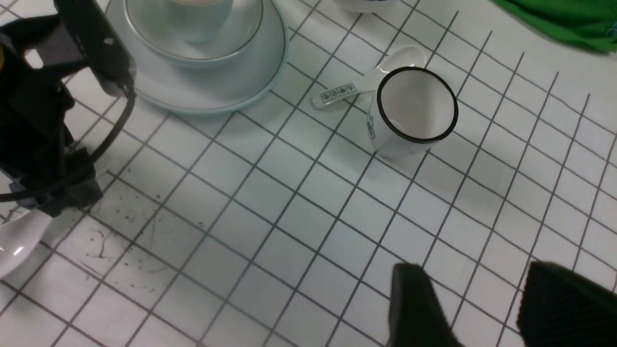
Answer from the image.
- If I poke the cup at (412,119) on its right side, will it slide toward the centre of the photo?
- yes
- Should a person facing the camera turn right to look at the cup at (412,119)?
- no
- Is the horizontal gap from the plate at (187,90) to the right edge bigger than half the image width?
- yes
